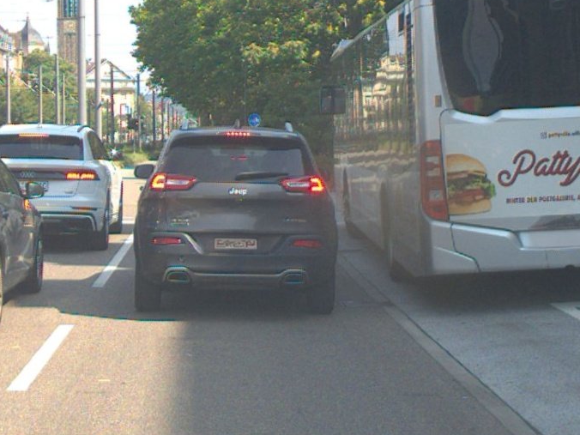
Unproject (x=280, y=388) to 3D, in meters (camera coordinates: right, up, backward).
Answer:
(-0.07, -1.02, -8.79)

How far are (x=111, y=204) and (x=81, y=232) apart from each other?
1.03m

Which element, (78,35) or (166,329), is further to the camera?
(78,35)

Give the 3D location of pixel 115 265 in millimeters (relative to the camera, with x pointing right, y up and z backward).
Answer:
(-2131, -557, -16881)

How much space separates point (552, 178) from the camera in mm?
12256

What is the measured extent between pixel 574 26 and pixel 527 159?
3.92 feet

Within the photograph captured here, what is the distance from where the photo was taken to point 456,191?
1225 cm

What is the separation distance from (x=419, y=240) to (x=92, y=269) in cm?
513

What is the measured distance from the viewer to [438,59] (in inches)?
479

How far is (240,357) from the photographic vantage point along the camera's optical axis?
1015 cm

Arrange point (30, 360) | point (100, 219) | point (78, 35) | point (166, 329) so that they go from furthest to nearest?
point (78, 35) → point (100, 219) → point (166, 329) → point (30, 360)

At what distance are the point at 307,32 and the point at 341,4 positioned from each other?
11.1 ft

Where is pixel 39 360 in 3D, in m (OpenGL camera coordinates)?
(-1.75, -0.96, -9.73)

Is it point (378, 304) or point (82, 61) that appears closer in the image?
point (378, 304)

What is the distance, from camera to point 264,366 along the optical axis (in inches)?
380

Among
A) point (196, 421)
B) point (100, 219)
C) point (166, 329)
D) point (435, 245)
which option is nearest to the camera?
point (196, 421)

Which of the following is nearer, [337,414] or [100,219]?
[337,414]

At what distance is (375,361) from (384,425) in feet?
7.52

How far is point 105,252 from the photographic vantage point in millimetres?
18679

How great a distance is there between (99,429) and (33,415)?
1.68 ft

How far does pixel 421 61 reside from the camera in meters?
12.3

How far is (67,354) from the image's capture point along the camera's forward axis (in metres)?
10.0

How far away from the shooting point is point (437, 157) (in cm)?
1227
